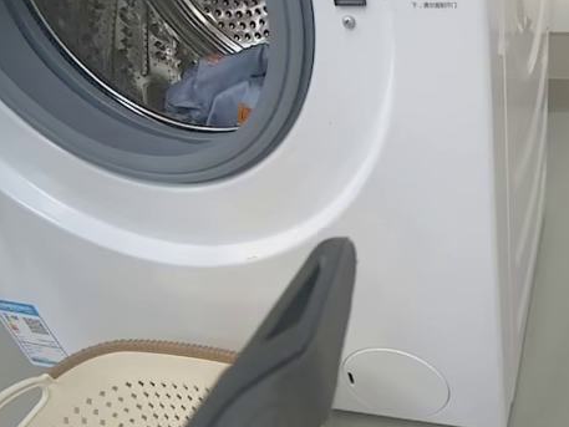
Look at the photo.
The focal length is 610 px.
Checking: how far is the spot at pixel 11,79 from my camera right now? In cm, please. About 55.8 cm
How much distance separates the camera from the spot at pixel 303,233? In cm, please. About 51.0 cm
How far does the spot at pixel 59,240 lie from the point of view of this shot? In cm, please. About 63.4 cm
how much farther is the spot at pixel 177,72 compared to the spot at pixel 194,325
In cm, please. About 12.3 cm
